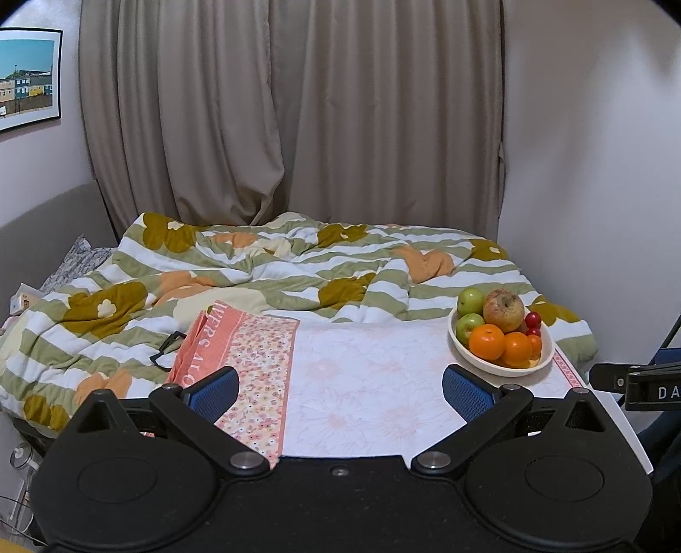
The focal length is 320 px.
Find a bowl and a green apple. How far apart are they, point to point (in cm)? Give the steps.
Bowl: at (547, 342), depth ≈ 46.8 cm
Green apple: at (469, 321), depth ≈ 48.4 cm
Gap across the image ≈ 15.9 cm
Depth gap = 48.4 − 46.8 = 1.6 cm
Total distance = √(gap across the image² + depth gap²) = √(15.9² + 1.6²) = 16.0 cm
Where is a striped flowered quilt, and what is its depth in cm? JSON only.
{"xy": [93, 333], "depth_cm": 76.3}
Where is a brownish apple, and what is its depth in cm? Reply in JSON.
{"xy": [502, 308], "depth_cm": 45.3}
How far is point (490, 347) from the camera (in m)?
0.423
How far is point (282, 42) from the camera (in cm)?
109.2
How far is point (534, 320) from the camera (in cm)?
49.6
